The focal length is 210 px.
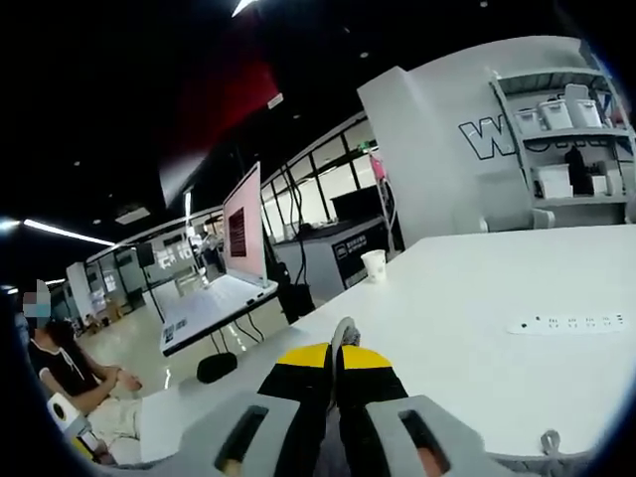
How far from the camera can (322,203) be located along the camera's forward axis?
448.8cm

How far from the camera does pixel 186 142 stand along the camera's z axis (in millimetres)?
387

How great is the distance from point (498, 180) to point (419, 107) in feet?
3.945

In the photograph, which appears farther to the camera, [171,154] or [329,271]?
[329,271]

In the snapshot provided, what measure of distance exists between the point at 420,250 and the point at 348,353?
764mm

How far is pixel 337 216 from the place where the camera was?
374.5 centimetres

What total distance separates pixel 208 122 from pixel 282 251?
2531mm

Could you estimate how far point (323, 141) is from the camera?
3870 mm

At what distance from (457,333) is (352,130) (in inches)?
149.74

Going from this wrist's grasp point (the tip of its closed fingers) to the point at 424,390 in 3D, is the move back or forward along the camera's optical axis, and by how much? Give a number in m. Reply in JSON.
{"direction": "forward", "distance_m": 0.076}

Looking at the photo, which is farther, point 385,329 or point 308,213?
point 308,213

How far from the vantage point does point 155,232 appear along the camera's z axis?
3.854 meters

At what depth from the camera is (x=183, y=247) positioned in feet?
13.986

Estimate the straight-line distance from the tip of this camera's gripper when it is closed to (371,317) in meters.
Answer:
0.323

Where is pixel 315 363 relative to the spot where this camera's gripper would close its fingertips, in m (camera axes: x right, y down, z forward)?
(-0.019, -0.004, -0.042)

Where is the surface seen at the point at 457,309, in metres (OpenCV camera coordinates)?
(0.245, 0.117, 0.343)

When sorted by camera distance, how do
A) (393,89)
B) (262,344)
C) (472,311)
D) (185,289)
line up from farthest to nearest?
(185,289) > (393,89) > (262,344) > (472,311)

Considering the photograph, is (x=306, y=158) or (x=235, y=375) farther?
(x=306, y=158)

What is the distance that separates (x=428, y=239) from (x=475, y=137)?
188.2 centimetres

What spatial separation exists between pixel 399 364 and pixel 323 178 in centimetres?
431.3

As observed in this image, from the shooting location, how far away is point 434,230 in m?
2.293

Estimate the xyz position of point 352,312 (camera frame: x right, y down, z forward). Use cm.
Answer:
(4.9, 14.8, 47.4)

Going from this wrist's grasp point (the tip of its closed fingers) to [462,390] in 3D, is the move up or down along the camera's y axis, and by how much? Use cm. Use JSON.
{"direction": "down", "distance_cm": 11.7}

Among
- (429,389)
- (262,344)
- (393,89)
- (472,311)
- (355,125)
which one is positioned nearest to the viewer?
(429,389)

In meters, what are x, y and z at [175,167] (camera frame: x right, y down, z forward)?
(-0.448, -0.236, 0.446)

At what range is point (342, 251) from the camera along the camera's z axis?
2.208 metres

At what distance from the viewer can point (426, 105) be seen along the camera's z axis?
1806 millimetres
